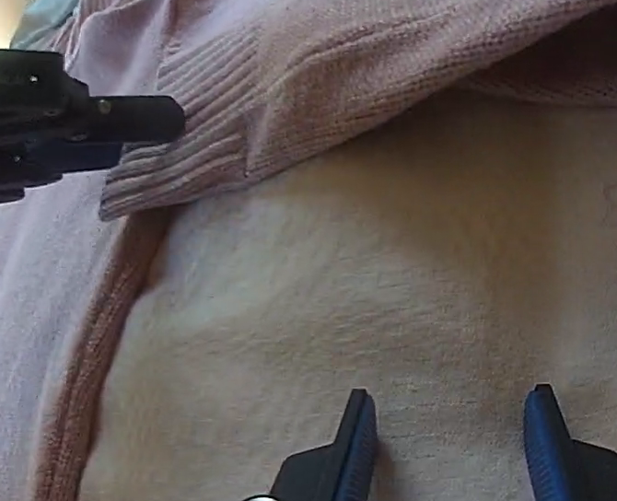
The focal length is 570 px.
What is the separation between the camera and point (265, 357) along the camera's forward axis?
15.1 cm

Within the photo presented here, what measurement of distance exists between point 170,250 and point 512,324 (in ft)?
0.441

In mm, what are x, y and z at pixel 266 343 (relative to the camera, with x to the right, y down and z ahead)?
(-12, 25, 154)

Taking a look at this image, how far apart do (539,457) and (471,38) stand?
104 millimetres

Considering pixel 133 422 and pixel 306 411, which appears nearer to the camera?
pixel 306 411

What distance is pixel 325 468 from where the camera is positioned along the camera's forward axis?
94 mm

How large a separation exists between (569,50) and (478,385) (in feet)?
0.327

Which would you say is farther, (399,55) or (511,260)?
(399,55)

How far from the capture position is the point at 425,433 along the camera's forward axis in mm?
115

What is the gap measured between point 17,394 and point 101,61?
0.820 ft

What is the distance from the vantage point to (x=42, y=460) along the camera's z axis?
0.176m

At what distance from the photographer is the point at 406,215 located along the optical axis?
151mm

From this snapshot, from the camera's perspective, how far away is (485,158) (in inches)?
5.80

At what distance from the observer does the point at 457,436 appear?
0.363 feet

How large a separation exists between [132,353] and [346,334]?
89 millimetres

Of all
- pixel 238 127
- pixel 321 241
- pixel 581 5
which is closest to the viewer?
pixel 581 5

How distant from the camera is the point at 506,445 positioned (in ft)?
0.341

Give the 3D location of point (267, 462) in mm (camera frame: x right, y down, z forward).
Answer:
(-12, 52, 133)

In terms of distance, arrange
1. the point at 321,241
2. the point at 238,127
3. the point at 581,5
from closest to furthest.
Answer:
the point at 581,5 → the point at 321,241 → the point at 238,127

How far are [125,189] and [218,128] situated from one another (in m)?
0.046

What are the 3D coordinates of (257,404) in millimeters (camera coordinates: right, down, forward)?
(-14, 40, 144)

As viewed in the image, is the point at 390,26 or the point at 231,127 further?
the point at 231,127

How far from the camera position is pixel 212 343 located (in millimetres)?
167
